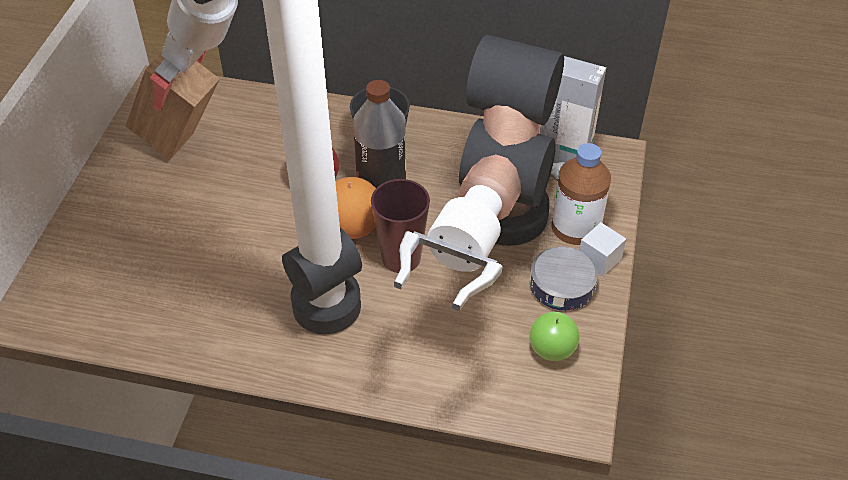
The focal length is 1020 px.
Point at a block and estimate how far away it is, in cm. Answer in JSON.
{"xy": [603, 247], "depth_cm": 132.1}
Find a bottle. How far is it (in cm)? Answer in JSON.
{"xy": [580, 195], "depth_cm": 130.5}
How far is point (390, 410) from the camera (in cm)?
120.9
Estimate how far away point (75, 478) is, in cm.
103.8
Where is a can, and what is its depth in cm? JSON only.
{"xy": [563, 278], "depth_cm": 129.6}
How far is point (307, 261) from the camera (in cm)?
119.8
